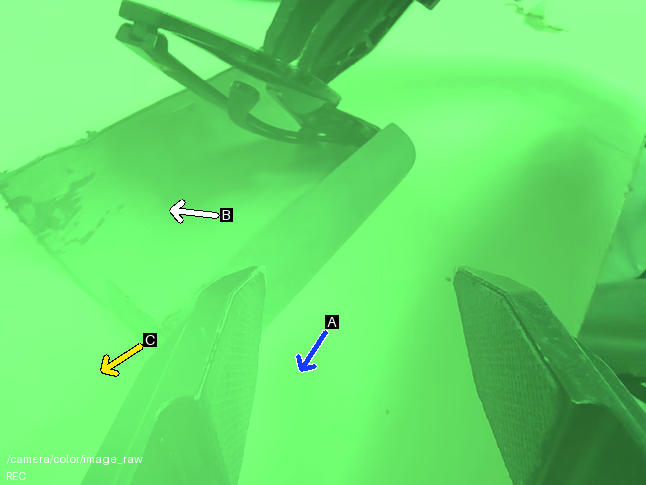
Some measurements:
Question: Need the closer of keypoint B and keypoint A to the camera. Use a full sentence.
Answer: In the depth comparison of keypoint B and keypoint A, the closer one is keypoint A.

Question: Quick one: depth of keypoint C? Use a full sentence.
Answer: The camera sees keypoint C at a depth of 14.4 centimeters.

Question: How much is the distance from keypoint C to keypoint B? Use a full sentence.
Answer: Keypoint C and keypoint B sit about 7.3 centimeters from each other.

